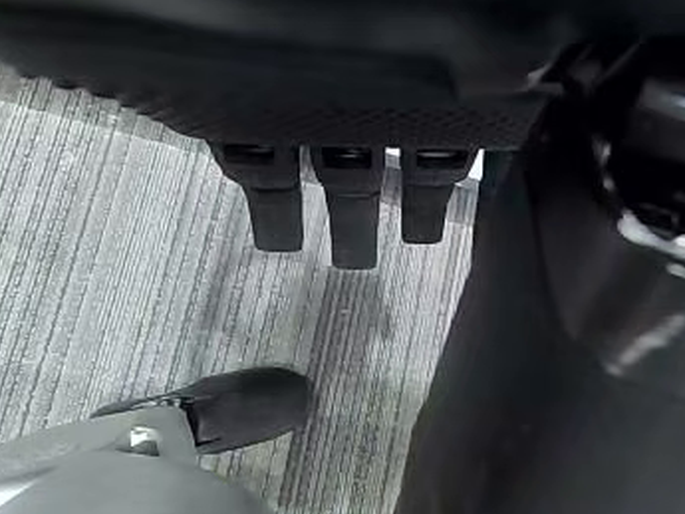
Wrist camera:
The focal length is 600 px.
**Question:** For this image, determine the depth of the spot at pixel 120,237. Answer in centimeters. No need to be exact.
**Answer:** about 62 centimeters

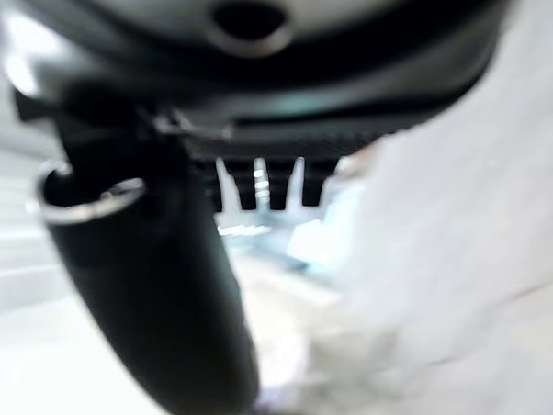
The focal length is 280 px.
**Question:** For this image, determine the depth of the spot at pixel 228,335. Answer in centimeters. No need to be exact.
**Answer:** about 7 centimeters

